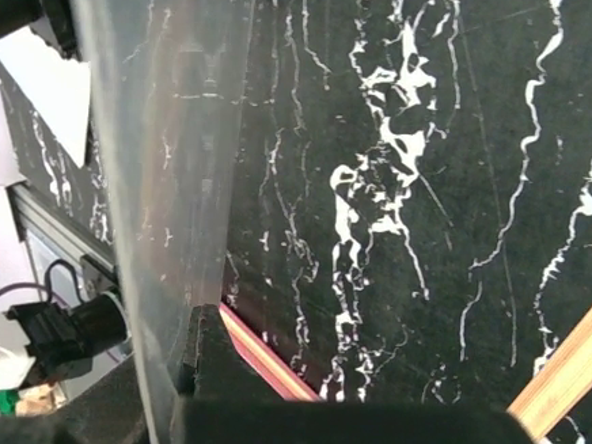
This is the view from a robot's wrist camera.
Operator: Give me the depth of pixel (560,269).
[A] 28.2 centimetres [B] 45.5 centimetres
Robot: A
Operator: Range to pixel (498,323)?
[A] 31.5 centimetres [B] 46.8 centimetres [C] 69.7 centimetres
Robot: A
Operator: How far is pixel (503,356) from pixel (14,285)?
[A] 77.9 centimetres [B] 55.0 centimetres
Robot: A
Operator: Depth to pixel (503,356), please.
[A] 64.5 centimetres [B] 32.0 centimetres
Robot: B
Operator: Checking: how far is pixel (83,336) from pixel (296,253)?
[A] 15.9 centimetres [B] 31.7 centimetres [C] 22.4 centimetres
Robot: B
